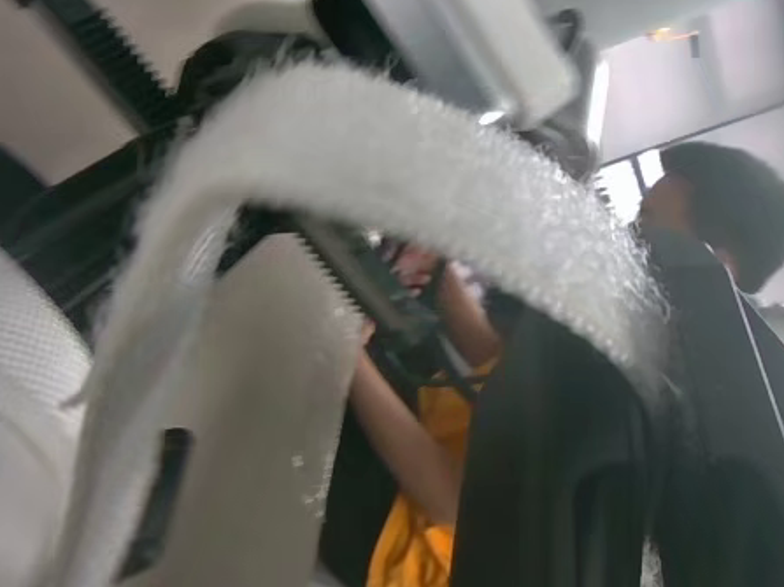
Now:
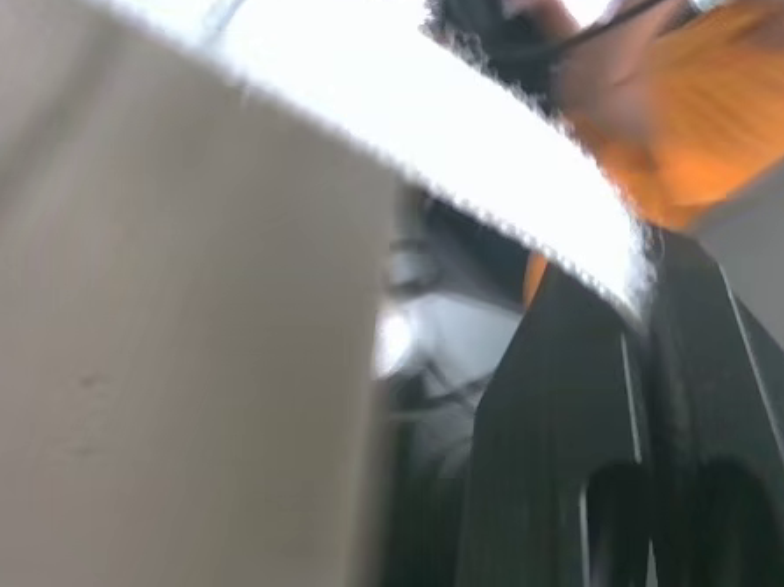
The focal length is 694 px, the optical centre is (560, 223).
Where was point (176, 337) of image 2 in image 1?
out of view
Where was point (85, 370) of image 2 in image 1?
out of view
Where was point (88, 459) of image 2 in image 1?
out of view
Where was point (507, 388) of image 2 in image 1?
on the gripper
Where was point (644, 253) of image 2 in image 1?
on the gripper
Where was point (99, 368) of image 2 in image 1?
out of view
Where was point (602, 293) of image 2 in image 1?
moved
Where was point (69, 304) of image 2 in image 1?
out of view
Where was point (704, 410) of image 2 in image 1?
on the gripper
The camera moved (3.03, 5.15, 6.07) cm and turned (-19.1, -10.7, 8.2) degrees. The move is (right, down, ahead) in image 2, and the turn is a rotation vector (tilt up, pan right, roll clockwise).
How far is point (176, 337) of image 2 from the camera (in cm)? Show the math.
In image 1: out of view, so can't triangulate
Depth by eye ≈ 12.8 cm
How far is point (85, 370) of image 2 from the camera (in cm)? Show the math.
In image 1: out of view, so can't triangulate
Depth by eye ≈ 11.2 cm
